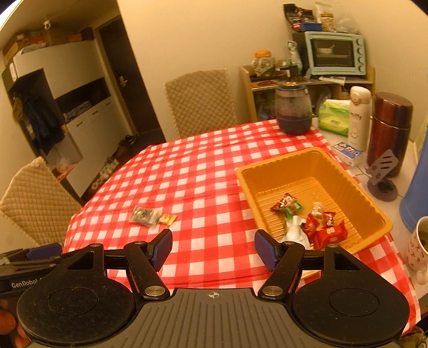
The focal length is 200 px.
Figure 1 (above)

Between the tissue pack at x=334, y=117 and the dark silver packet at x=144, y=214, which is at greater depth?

The more distant is the tissue pack.

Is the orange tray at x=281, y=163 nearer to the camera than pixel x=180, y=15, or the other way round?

The orange tray at x=281, y=163 sits closer.

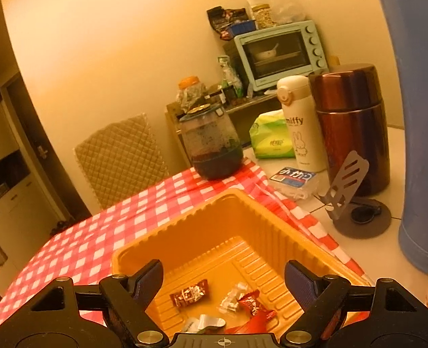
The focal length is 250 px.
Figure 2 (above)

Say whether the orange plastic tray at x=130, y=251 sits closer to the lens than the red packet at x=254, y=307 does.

no

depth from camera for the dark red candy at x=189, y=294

I'd say 11.2 inches.

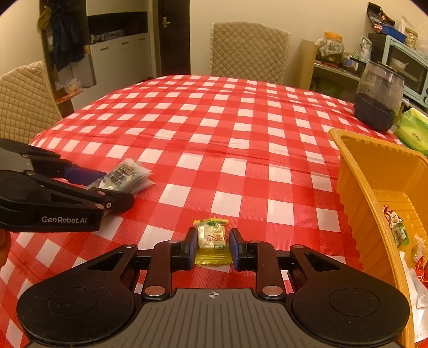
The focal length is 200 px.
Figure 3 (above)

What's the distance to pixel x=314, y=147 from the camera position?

Estimated at 10.9 inches.

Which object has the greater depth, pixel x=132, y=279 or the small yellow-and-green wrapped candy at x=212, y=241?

The small yellow-and-green wrapped candy at x=212, y=241 is further away.

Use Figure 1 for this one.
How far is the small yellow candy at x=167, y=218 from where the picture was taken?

Close to 17.7 inches.

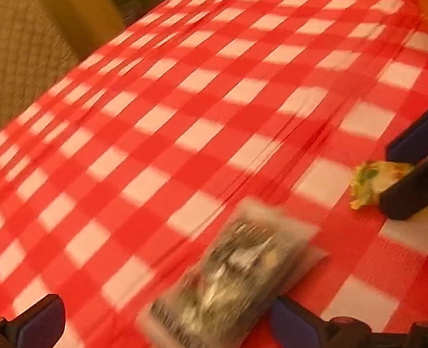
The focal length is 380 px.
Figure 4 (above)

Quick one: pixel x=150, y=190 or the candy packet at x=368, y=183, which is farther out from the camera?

Probably pixel x=150, y=190.

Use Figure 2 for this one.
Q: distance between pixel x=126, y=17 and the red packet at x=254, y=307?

60.9 inches

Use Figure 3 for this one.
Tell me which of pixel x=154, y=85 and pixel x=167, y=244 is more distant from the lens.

I'd go with pixel x=154, y=85.

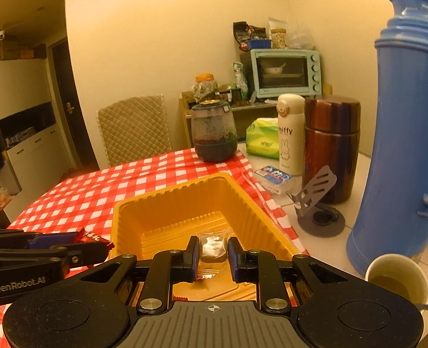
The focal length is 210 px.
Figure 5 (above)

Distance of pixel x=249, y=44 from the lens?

Around 41.6 inches.

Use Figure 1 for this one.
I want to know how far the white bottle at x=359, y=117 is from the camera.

16.3 inches, roughly.

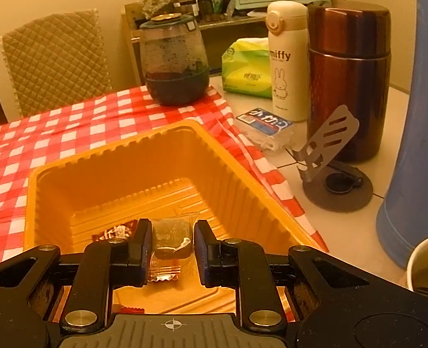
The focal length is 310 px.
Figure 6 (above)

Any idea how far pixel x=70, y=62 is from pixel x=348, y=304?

They're about 50.8 inches apart.

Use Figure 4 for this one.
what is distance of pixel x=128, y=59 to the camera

17.1 inches.

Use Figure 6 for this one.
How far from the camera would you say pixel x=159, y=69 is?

Looks like 21.0 inches.

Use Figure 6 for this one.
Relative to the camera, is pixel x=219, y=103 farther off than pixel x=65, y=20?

no

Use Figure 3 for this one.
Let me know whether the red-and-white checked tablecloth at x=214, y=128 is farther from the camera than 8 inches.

yes

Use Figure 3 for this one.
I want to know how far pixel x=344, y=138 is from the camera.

7.3 inches from the camera.

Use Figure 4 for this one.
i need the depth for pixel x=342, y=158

I'd estimate 8.3 inches.

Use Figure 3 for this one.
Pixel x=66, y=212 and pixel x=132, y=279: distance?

They're about 2.5 inches apart.

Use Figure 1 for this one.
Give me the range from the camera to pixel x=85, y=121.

Depth: 84.6 inches.

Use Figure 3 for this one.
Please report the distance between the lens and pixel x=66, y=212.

That's 3.7 inches.

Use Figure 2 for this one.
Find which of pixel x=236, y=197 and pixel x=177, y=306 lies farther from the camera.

Probably pixel x=236, y=197.

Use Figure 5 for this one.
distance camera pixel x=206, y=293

Maybe 9.7 inches.

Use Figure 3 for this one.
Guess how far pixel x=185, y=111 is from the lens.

Somewhere near 13.7 inches.

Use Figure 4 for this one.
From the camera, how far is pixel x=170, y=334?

Roughly 6.0 inches from the viewpoint.

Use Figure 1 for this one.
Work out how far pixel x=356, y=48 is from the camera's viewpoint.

Pixel x=356, y=48 sits about 31.9 inches away.

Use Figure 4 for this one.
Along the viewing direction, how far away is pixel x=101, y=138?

12.6 inches.

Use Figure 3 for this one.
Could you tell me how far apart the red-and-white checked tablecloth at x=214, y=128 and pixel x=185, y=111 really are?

approx 3.2 inches

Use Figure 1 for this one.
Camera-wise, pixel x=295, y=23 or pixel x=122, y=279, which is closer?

Going with pixel x=122, y=279.

